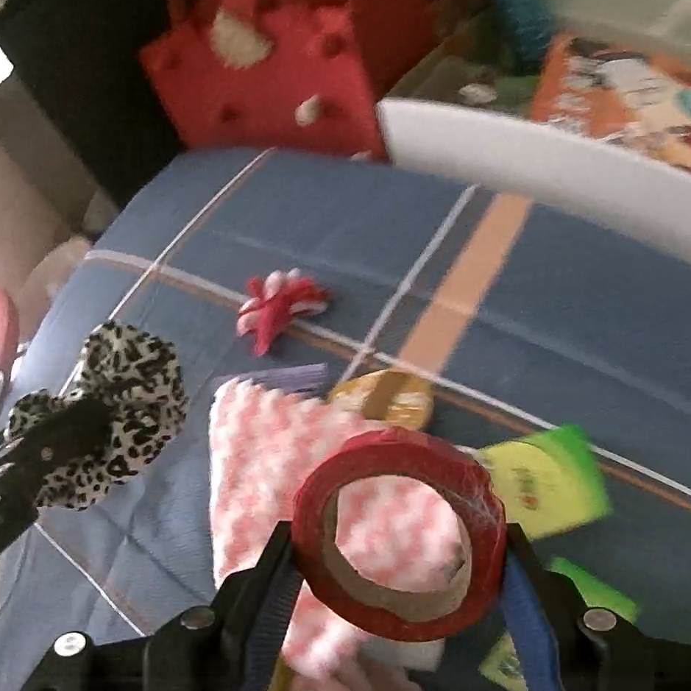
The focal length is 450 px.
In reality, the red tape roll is 5.3 cm wide.
